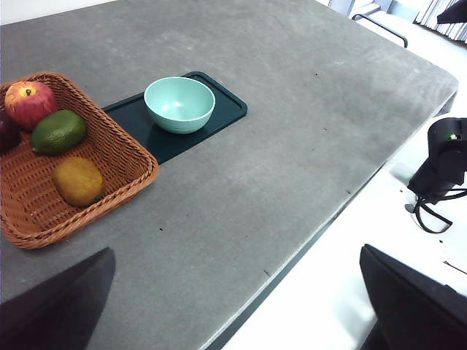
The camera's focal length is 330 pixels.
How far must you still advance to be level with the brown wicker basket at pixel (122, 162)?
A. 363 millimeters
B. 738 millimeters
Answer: A.
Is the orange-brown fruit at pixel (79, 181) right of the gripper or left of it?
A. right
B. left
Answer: B.
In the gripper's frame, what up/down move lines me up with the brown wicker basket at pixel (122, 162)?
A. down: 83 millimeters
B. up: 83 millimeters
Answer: A.
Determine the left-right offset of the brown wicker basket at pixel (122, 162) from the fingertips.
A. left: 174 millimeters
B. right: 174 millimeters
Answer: A.
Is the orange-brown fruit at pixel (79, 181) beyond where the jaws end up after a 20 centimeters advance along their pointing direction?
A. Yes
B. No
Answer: A.
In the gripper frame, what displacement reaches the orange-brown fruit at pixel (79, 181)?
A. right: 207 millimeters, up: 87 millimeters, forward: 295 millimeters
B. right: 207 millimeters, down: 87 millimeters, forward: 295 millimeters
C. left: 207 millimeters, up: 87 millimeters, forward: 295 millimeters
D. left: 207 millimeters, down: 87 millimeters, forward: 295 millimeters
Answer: D.
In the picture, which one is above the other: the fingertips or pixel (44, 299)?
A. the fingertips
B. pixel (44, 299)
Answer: A.
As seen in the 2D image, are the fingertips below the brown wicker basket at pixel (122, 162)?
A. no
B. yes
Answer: B.
